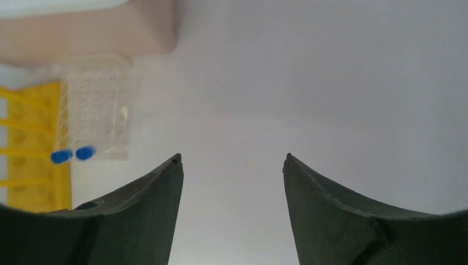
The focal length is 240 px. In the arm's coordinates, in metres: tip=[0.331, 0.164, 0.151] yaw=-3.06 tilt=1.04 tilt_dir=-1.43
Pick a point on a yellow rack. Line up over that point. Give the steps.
Yellow rack: at (38, 185)
Where the gripper would land: (246, 163)
Gap right in the image ≈ -0.263 m
Gap up in the image ≈ -0.029 m
Image right, in the arm's axes = (cos(yaw), sin(yaw)) = (cos(-3.06), sin(-3.06)) = (-0.997, -0.082)
Image up, in the arm's axes = (-sin(yaw), cos(yaw)) = (0.082, -0.997)
Move = gap right × image right + gap up × image up = -0.263 × (-0.997, -0.082) + (-0.029) × (0.082, -0.997) = (0.260, 0.050) m
Target = tip + move = (0.331, 0.164) + (0.260, 0.050) = (0.591, 0.214) m
Distance to move = √(0.260² + 0.050²) = 0.265 m
Lined up before the move (within 0.02 m)? 0.265 ≥ 0.02, so no
